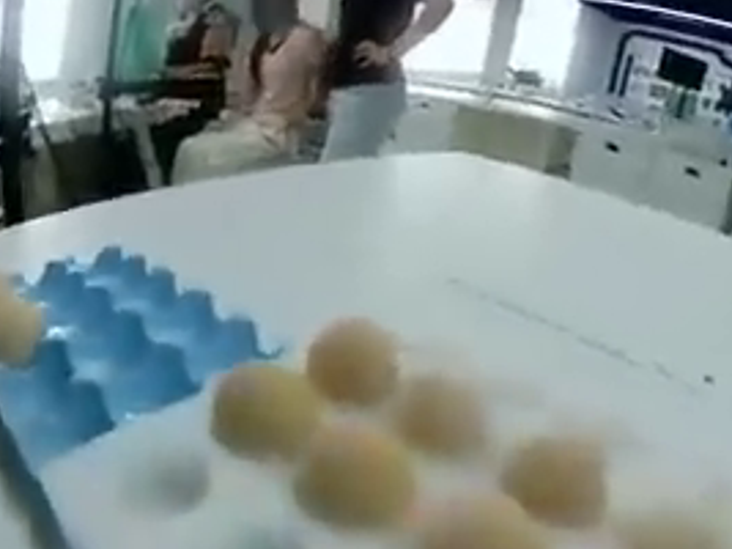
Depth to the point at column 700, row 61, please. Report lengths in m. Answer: 5.0 m
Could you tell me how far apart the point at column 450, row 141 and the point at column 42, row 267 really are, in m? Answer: 3.0 m
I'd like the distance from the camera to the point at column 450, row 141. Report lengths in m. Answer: 3.2 m
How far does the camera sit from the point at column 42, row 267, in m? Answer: 0.5 m
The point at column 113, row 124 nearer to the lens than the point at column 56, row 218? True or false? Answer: false
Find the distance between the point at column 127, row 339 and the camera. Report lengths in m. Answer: 0.3 m
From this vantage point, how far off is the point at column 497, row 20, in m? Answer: 6.1 m
